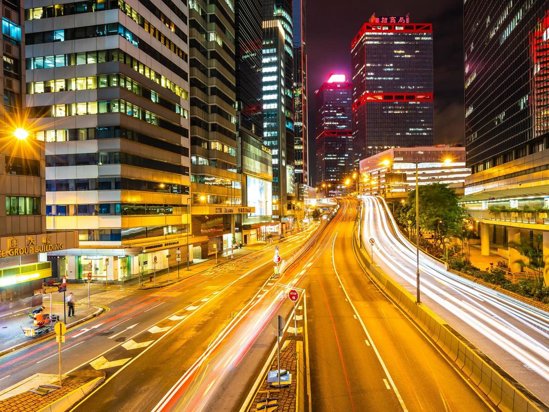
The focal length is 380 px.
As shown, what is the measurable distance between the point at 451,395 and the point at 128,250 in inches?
1350

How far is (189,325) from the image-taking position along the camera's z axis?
25.4 meters

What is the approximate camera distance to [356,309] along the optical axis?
29585mm

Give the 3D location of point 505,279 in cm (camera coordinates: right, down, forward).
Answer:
(2093, 671, 3497)

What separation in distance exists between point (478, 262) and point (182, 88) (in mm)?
51324

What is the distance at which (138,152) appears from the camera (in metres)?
43.6

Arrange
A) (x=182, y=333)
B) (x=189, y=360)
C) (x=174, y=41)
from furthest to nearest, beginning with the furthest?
(x=174, y=41) → (x=182, y=333) → (x=189, y=360)

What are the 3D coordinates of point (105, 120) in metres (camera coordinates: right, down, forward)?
(-18.29, -9.27, 40.40)

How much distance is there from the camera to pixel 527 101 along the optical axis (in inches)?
3053

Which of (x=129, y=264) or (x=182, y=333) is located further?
(x=129, y=264)

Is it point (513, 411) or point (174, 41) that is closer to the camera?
point (513, 411)

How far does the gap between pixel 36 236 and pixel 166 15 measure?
3601 cm

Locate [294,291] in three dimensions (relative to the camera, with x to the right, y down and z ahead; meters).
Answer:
(1.01, 4.49, 19.83)

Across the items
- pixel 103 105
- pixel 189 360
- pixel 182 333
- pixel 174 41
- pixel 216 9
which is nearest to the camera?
pixel 189 360

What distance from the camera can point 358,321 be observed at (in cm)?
2617

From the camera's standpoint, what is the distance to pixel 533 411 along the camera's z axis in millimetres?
12783

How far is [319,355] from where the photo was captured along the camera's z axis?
1996 centimetres

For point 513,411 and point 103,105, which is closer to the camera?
point 513,411

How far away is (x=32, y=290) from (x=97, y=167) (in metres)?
15.2

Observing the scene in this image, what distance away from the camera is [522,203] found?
5874 cm

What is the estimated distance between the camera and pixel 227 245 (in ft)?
234

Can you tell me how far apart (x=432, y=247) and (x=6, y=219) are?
60.6 meters

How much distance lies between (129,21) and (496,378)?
46.6 metres
